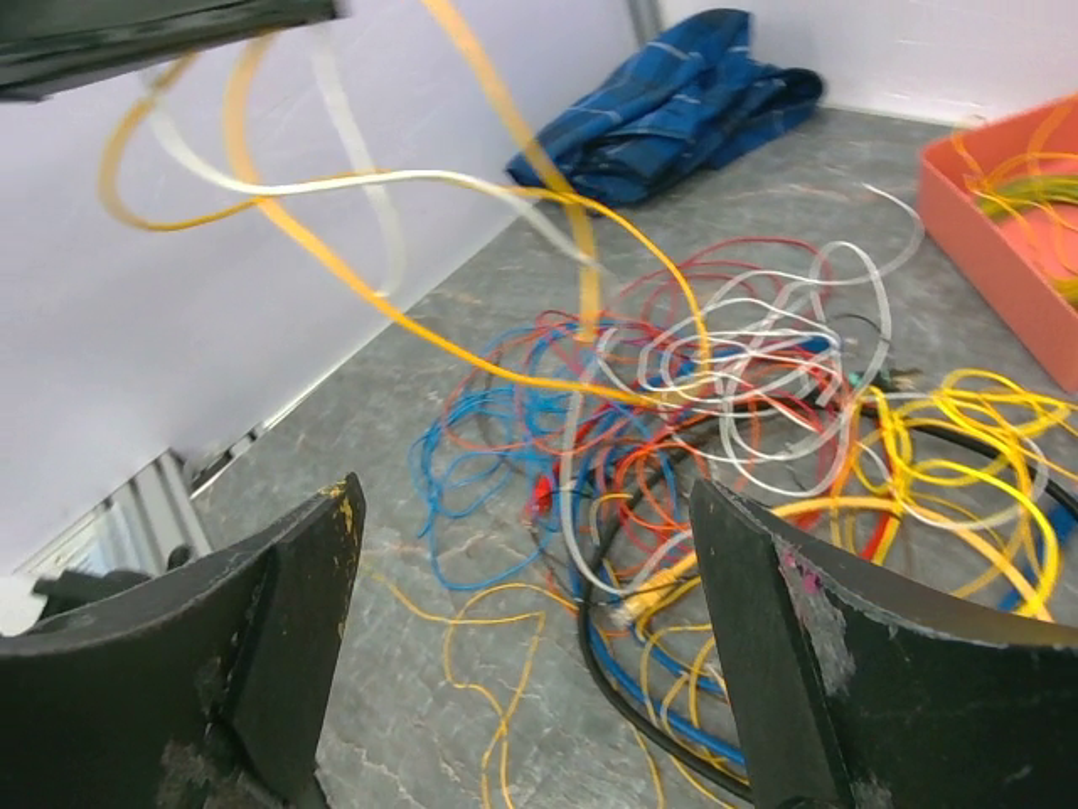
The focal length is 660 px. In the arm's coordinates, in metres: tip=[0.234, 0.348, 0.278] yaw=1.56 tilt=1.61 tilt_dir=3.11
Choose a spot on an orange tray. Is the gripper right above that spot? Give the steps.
Orange tray: at (1008, 265)
Where the gripper would land: (710, 772)
Offset right in the image ≈ 0.236 m
Offset up in the image ≈ 0.248 m
Image right, in the arm's axes = (cos(yaw), sin(yaw)) = (cos(1.56), sin(1.56)) = (0.011, 1.000)
Image up, in the arm's axes = (-sin(yaw), cos(yaw)) = (-1.000, 0.011)
Move = offset right × image right + offset up × image up = 0.236 × (0.011, 1.000) + 0.248 × (-1.000, 0.011) = (-0.245, 0.239) m
Target = tip + move = (0.234, 0.348) + (-0.245, 0.239) = (-0.011, 0.587) m
Distance to move = √((-0.245)² + 0.239²) = 0.342 m
Lined up (within 0.02 m)? 0.342 ≥ 0.02, so no
